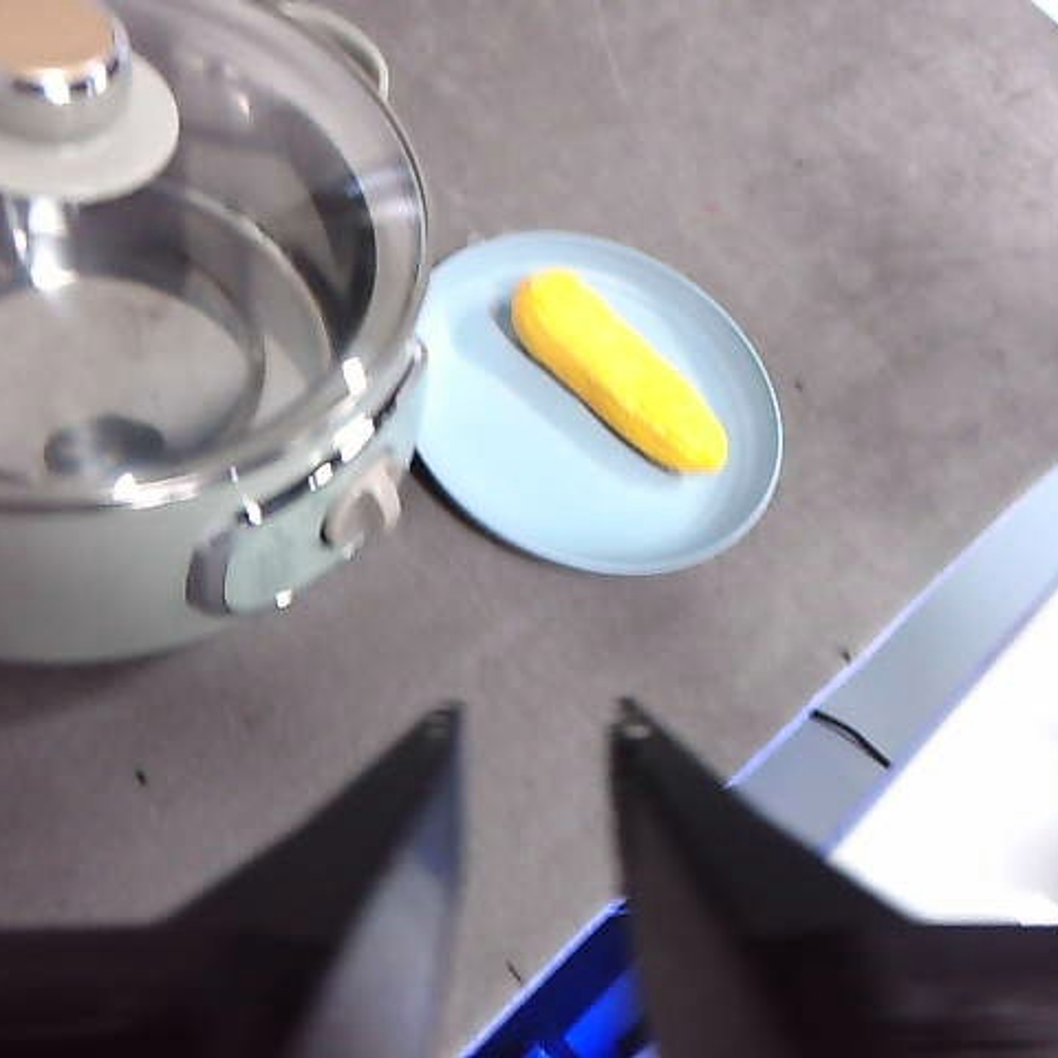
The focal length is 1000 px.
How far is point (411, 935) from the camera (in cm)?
10.1
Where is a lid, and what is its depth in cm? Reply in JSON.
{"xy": [120, 274], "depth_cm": 41.5}
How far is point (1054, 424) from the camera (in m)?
0.60
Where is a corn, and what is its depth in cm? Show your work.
Position in the image: (567, 325)
Edges: (523, 284), (714, 470)
Size in pixels = √((714 - 523)² + (470 - 284)²) = 267 px
Actual size ≈ 13.4 cm
Distance from the camera = focal length · actual size / size in pixels = 1000 · 13.4 / 267 = 50.2 cm
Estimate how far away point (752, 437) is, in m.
0.51
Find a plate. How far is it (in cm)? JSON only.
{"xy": [512, 446], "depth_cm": 48.1}
